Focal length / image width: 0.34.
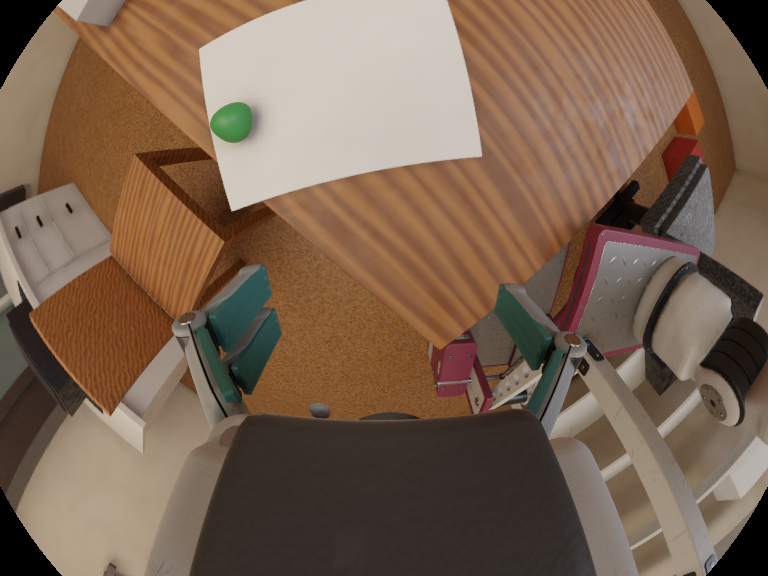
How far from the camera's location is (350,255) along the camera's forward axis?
0.935 ft

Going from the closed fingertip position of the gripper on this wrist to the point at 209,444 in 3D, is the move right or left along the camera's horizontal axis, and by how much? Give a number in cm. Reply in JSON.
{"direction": "left", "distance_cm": 3.5}

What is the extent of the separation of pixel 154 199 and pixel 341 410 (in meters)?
1.60

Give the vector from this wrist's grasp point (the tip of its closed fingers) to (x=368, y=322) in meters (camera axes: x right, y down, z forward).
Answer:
(-0.077, 0.164, 1.144)

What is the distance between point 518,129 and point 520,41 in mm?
112

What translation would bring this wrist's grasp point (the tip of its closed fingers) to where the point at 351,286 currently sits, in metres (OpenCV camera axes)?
(-0.149, -0.013, 1.050)

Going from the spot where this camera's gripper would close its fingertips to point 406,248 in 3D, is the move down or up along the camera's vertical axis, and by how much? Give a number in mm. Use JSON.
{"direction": "up", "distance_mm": 49}

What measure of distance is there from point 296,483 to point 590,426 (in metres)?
2.09

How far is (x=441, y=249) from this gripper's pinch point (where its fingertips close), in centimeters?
16.9

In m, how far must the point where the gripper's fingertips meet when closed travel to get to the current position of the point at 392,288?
0.17

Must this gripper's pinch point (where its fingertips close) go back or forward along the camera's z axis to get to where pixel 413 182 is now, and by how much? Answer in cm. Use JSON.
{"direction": "forward", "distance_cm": 11.5}

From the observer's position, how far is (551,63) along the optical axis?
17.1 centimetres

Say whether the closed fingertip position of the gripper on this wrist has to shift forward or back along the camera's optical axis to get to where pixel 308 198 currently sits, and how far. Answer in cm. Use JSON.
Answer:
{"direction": "forward", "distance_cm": 12.2}

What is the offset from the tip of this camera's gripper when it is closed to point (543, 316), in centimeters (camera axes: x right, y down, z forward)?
(6.9, 0.6, -3.4)

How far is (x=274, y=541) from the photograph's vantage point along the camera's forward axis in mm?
11

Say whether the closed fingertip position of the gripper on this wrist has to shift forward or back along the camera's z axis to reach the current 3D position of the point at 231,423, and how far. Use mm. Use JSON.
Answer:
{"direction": "back", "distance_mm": 90}

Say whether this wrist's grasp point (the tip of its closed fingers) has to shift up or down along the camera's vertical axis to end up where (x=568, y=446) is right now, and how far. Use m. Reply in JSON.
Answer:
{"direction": "down", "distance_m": 0.023}

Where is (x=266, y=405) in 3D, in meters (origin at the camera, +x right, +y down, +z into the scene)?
(-0.859, 0.859, 1.639)

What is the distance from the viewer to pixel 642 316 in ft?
0.82

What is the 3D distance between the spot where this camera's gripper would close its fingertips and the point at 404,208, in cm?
15.7
